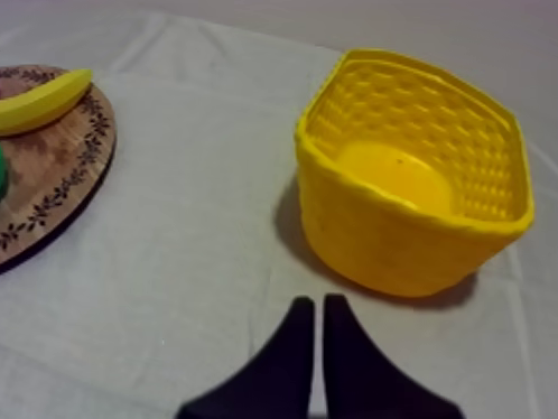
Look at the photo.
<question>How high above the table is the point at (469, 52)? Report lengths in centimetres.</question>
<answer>approx. 6.5 cm</answer>
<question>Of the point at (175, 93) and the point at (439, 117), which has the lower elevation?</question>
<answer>the point at (175, 93)</answer>
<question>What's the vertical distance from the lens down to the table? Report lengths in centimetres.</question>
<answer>approx. 26.7 cm</answer>
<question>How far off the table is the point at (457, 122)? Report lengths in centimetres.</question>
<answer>approx. 6.4 cm</answer>
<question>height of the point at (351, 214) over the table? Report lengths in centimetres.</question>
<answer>approx. 7.6 cm</answer>
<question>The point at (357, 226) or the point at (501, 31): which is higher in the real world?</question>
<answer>the point at (501, 31)</answer>
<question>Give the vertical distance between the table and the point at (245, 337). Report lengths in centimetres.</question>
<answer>approx. 0.0 cm</answer>
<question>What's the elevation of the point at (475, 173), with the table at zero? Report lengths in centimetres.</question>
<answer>approx. 4.2 cm</answer>
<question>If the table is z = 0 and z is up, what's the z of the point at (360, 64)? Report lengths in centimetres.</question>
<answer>approx. 9.4 cm</answer>
